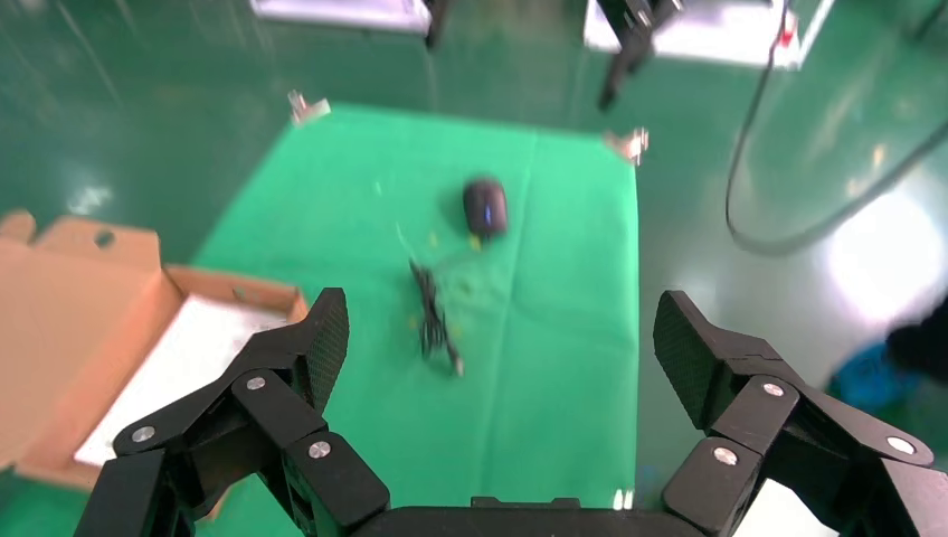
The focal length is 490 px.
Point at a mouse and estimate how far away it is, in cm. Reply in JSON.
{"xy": [486, 205], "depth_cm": 61.6}
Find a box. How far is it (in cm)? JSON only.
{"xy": [66, 324], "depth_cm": 53.1}
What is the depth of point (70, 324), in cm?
53.1
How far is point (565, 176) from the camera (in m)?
0.682
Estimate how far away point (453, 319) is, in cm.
55.9
